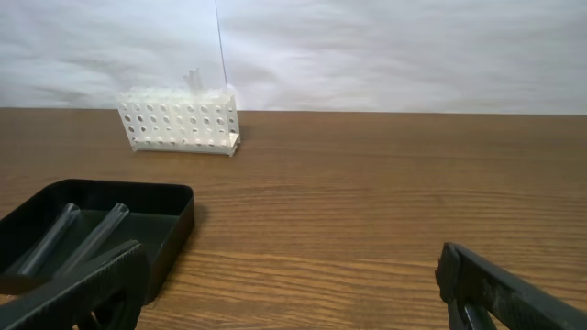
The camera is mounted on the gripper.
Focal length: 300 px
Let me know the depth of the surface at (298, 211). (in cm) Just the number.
37.3
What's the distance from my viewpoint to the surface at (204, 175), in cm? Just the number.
44.1
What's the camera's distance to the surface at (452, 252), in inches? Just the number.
3.6
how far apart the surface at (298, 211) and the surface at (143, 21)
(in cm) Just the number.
47.8
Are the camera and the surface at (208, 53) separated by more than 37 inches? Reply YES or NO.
NO
